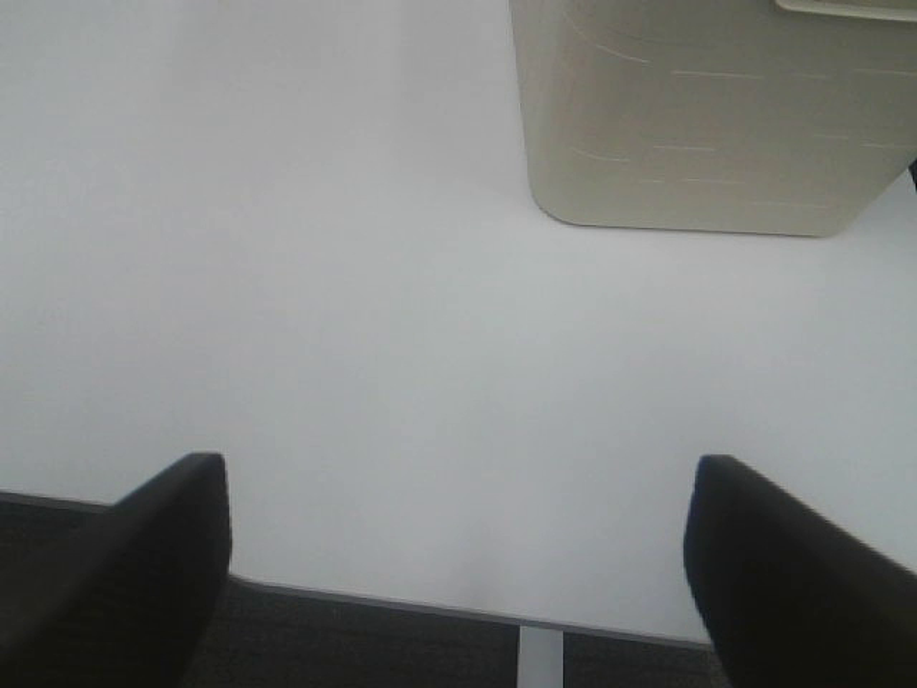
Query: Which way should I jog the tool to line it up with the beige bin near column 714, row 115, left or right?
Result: I'd say right.
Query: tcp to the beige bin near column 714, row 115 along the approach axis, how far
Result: 10.9 inches or so.
